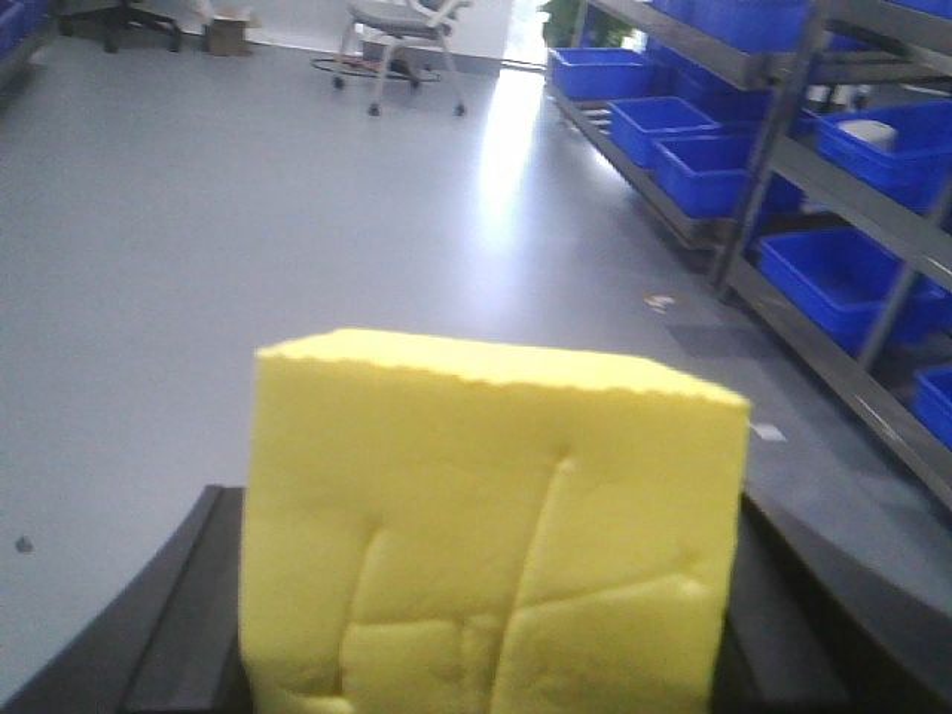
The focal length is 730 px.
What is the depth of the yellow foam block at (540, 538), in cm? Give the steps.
Actual size ≈ 5.3 cm
Edges: (244, 516), (734, 553)
Apparent size = √((734 − 244)² + (553 − 516)²) = 491 px
Depth = focal length × actual size / apparent size = 730 × 5.3 / 491 = 7.9 cm
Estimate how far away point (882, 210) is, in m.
1.85
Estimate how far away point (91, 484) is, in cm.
141.8
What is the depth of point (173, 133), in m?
3.06
